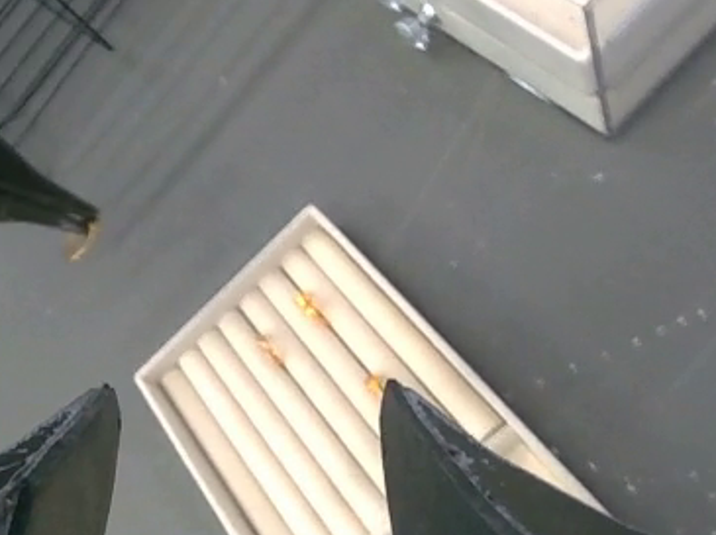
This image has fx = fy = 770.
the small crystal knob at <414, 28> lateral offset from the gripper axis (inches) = right by 3.2
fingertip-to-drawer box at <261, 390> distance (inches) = 9.6
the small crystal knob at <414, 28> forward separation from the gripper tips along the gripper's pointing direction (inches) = 11.4
